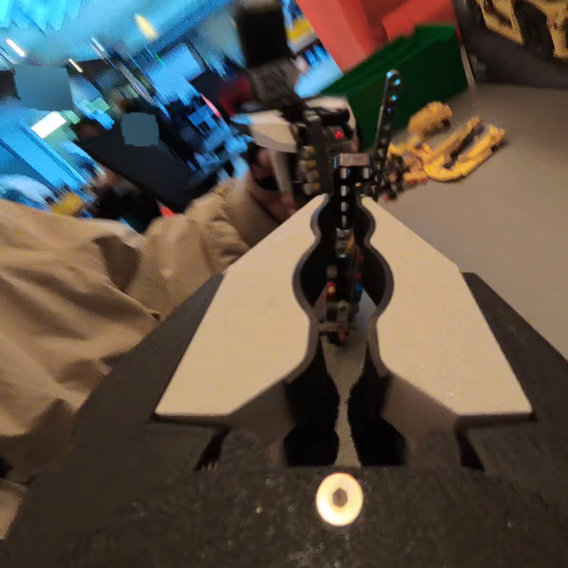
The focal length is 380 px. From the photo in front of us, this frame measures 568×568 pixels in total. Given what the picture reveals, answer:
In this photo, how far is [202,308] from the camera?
91 mm

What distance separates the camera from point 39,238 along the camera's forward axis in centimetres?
45.0

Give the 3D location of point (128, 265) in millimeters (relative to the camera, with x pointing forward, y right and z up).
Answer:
(490, -178, 27)

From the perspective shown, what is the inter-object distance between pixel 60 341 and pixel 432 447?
0.44 meters

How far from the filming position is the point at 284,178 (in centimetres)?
28.2

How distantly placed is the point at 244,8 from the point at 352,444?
1.145 ft

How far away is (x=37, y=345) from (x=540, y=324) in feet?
1.45

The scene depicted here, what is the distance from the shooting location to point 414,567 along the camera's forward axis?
0.151 feet

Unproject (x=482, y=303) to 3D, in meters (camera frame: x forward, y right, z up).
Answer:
(0.081, 0.046, -0.004)

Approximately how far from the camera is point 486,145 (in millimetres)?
396

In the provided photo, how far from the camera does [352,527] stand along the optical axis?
0.165 feet

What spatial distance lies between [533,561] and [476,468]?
15 millimetres

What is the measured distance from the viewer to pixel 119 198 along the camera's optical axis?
138.52 inches

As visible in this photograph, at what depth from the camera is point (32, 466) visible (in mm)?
370

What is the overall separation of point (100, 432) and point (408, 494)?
0.162 feet

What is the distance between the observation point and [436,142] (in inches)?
19.76

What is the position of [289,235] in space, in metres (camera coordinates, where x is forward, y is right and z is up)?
(0.110, 0.003, 0.015)

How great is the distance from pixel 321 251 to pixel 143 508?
7.0 cm
